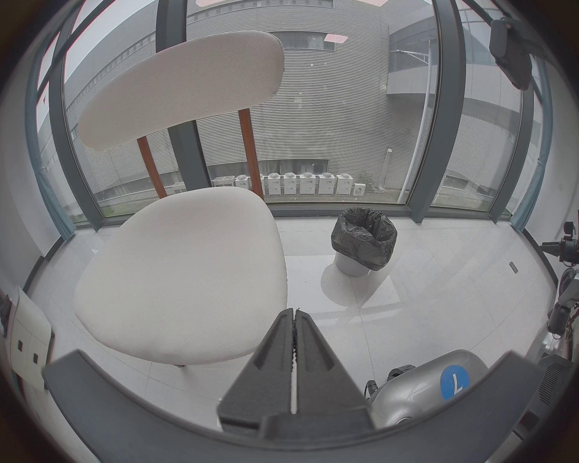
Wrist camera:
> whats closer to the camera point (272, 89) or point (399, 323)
point (272, 89)
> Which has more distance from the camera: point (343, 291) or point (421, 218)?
point (421, 218)
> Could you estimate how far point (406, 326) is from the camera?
47.5cm
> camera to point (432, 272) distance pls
65.0cm
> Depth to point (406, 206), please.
102.7cm
